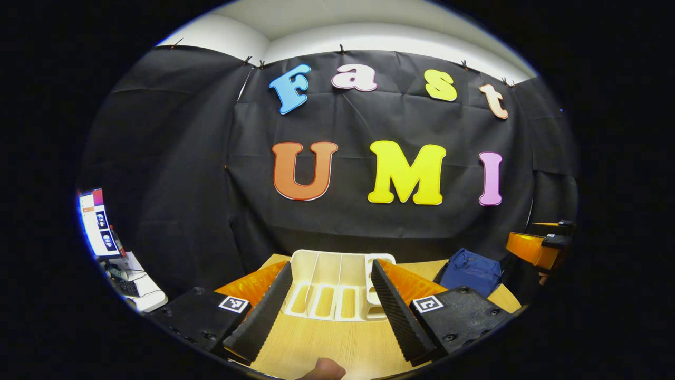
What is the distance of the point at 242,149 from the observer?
69.7 cm

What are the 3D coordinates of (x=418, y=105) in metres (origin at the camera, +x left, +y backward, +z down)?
(-0.366, -0.581, -0.438)

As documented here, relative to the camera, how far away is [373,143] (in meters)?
0.625

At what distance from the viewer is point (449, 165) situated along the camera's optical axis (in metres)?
0.565

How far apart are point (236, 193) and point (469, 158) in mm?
1084

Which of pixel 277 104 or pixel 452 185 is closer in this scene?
pixel 452 185

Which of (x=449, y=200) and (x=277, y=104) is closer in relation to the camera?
(x=449, y=200)

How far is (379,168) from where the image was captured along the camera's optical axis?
2.042 ft

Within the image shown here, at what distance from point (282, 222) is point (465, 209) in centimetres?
81.5

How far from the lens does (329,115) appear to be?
665 millimetres

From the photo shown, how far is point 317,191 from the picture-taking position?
66.9cm

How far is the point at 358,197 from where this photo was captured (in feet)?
2.121

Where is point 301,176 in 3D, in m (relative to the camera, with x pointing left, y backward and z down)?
(0.144, -0.677, -0.073)

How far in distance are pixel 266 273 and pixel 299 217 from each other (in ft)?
1.931

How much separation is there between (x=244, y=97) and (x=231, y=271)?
111.4cm

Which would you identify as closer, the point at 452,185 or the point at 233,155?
the point at 452,185

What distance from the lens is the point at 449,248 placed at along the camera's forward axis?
0.600 m
